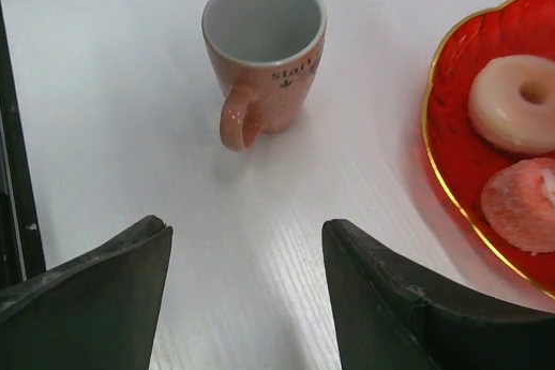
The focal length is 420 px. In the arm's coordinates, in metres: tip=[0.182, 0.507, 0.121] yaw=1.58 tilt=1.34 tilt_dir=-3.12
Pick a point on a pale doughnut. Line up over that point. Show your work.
Pale doughnut: at (529, 106)
Where the gripper would land: (257, 293)
Error right in the image ~ 0.169 m
Error up in the image ~ 0.103 m
Image right, in the arm's axes = (cos(yaw), sin(yaw)) = (cos(1.58), sin(1.58)) = (-0.009, 1.000)
Image up, in the arm's axes = (-sin(yaw), cos(yaw)) = (-1.000, -0.009)
Move = error right * image right + error up * image up = 0.169 * (-0.009, 1.000) + 0.103 * (-1.000, -0.009) = (-0.105, 0.168) m
Target = tip + move = (0.182, 0.507) + (-0.105, 0.168) = (0.077, 0.675) m
Length of the move = sqrt((-0.105)**2 + 0.168**2) = 0.198 m
Lined up already (within 0.02 m)? 0.198 >= 0.02, so no
